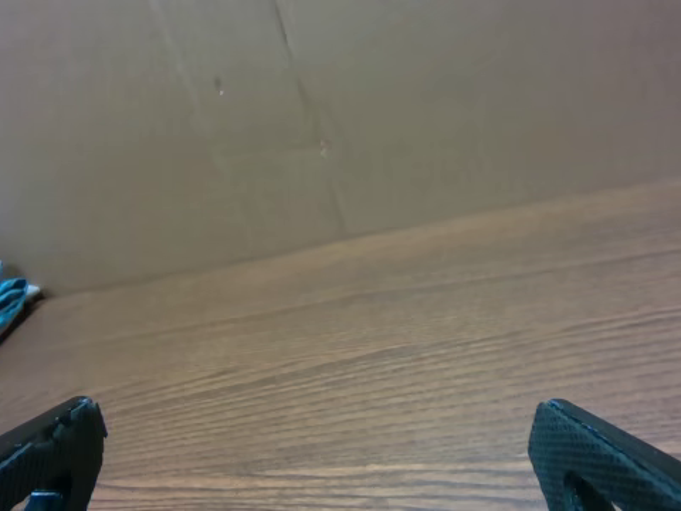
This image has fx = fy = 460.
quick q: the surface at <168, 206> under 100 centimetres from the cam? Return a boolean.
true
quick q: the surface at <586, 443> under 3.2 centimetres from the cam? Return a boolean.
false
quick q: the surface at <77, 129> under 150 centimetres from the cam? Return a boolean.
true
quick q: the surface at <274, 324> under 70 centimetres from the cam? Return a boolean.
true
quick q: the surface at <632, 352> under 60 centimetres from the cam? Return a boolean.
true
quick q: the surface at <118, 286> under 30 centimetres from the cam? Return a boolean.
false
